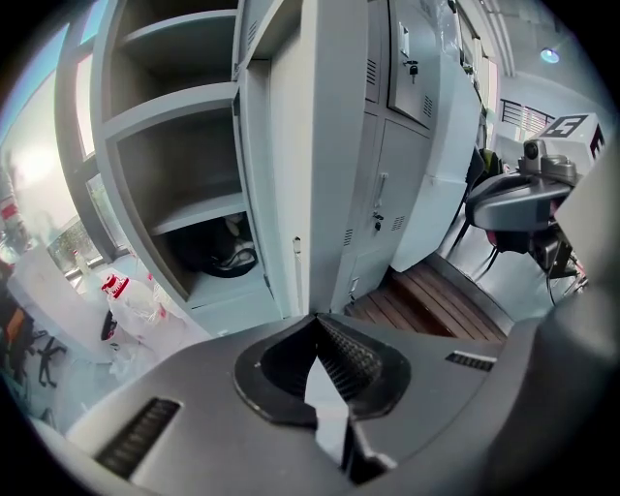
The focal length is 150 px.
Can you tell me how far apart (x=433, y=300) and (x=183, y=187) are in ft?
4.355

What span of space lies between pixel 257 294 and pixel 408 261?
0.771 meters

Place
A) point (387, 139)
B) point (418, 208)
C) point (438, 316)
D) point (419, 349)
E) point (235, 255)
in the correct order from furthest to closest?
point (438, 316), point (418, 208), point (235, 255), point (387, 139), point (419, 349)

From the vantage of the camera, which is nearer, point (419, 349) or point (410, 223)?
point (419, 349)

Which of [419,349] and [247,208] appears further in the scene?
[247,208]

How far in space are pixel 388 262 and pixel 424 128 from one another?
24.51 inches

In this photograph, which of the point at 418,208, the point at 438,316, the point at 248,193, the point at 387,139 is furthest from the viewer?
the point at 438,316

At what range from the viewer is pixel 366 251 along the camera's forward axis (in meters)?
0.561

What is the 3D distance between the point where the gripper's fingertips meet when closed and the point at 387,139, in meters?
0.435

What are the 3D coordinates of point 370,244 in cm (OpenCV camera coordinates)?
(22.9, 0.0, 54.8)

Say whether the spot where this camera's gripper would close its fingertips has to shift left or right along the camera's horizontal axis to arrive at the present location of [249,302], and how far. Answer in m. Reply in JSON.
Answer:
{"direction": "left", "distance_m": 0.212}

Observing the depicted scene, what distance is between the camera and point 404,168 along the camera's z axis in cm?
39.4

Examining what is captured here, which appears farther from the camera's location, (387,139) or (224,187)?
(224,187)

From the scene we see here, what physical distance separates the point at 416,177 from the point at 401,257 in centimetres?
41.4

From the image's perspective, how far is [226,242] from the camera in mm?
453

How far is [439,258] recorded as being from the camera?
0.856 m

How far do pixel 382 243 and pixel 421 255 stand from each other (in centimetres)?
45.5

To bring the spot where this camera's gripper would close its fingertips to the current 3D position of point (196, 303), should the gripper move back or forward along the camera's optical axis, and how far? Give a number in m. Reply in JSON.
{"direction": "forward", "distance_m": 0.239}

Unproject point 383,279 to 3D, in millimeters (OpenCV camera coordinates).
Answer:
(467, 229, 889)

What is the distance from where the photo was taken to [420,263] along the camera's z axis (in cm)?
90.1

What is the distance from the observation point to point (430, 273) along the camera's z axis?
0.838m

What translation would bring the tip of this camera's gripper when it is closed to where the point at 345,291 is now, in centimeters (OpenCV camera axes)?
(15.4, 17.2, 56.9)

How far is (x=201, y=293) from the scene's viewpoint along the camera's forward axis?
0.364 metres

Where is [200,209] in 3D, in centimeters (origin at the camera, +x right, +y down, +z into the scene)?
(-27.6, -8.6, 30.5)

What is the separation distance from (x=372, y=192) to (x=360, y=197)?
1.80 inches

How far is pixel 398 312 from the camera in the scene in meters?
0.754

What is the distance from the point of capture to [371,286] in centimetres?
80.6
